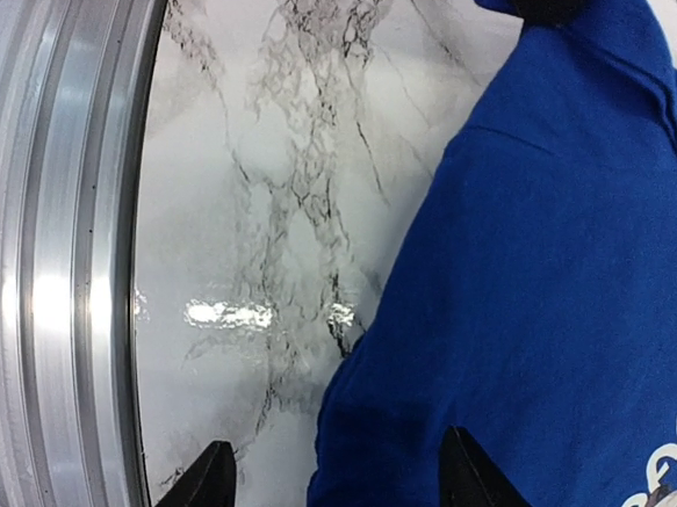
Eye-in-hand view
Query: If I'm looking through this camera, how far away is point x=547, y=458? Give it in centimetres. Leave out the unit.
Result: 13.4
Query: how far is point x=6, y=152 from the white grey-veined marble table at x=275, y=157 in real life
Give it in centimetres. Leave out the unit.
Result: 12.2
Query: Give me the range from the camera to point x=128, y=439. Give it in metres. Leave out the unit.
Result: 0.127
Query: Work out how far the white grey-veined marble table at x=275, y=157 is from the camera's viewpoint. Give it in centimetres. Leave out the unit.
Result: 13.6
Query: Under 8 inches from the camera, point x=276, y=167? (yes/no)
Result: yes
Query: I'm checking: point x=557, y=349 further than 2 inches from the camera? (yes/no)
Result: yes
